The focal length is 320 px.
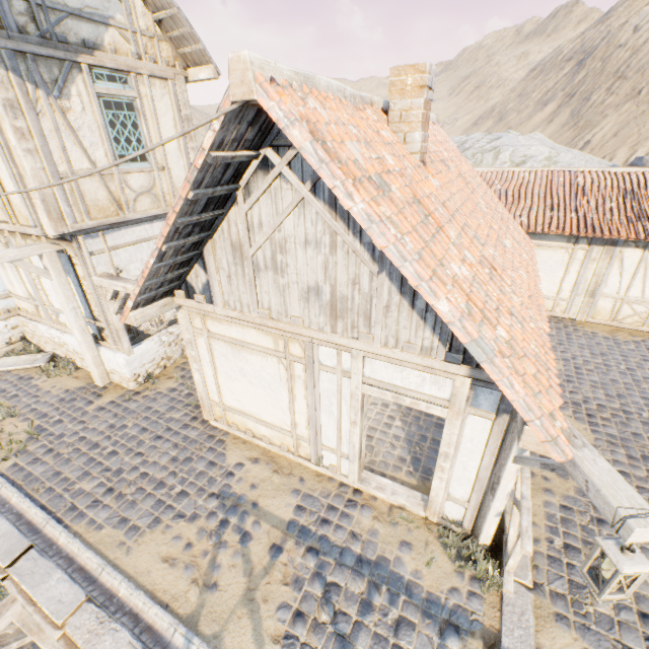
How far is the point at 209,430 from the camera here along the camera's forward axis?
7117 millimetres

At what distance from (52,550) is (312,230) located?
6.23m

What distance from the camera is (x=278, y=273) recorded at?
4.48 m

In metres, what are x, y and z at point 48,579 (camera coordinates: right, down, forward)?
(-3.89, 3.59, 4.56)

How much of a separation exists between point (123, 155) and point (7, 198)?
2280 mm

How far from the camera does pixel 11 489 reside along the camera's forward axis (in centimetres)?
587

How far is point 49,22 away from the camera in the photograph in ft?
18.5

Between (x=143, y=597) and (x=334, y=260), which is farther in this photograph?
(x=143, y=597)

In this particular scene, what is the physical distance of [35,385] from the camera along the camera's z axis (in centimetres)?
860

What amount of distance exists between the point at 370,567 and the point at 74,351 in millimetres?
9166

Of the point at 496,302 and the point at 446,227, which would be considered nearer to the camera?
the point at 496,302

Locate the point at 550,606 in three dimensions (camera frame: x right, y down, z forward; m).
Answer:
(2.99, 3.74, 4.30)

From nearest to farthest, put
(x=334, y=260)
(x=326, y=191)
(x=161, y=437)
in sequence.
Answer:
1. (x=326, y=191)
2. (x=334, y=260)
3. (x=161, y=437)

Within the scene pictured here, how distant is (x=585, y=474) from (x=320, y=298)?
3210mm

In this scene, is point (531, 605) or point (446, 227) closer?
point (446, 227)

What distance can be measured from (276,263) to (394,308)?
5.65ft

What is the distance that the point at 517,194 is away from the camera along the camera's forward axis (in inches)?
452

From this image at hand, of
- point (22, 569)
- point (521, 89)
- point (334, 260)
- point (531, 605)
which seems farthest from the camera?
point (521, 89)

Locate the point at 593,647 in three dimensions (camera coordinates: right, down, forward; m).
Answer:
(3.27, 3.93, 3.95)

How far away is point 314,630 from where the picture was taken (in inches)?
163

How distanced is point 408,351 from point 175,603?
4.63 m

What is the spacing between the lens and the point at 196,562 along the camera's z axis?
484 cm

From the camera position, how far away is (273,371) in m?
5.59
